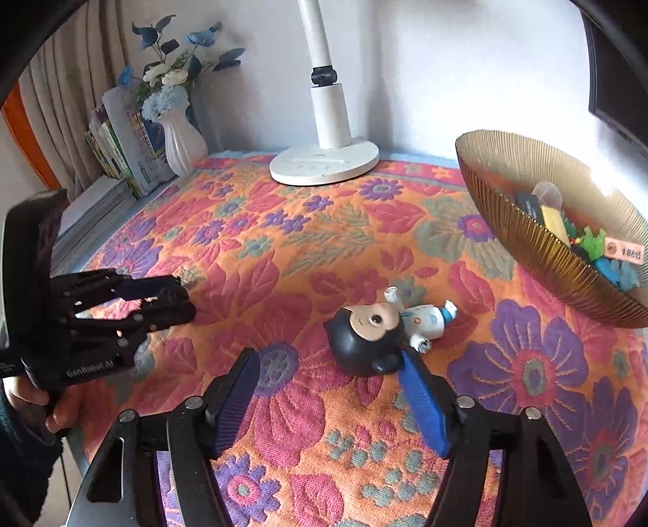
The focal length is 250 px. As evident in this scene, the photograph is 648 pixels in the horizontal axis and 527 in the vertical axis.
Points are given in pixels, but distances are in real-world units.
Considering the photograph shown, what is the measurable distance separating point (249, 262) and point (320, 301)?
0.078 metres

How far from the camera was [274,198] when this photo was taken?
0.925ft

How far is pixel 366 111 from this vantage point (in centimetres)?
33.6

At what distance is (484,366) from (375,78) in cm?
40.8

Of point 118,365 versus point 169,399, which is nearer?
point 118,365

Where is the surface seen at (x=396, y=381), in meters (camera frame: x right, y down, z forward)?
(0.038, 0.051, 0.126)

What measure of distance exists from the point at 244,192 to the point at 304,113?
0.220 metres

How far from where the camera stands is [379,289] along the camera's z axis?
169 millimetres

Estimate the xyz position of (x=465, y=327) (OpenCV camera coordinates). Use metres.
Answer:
(0.087, 0.025, 0.138)

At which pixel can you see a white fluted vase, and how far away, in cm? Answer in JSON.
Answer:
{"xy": [182, 141], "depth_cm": 38.0}

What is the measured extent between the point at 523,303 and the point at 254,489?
0.207 metres

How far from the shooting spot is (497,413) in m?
0.062

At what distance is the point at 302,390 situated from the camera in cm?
13.0

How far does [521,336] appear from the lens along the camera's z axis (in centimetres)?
12.4

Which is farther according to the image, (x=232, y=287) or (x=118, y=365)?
(x=232, y=287)

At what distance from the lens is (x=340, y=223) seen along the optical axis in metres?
0.225

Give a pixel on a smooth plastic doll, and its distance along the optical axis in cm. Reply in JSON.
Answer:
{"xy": [373, 336], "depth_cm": 10.7}

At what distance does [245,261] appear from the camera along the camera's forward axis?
0.680ft

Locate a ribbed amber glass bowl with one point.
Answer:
(526, 238)

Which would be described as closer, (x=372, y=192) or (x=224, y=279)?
(x=224, y=279)
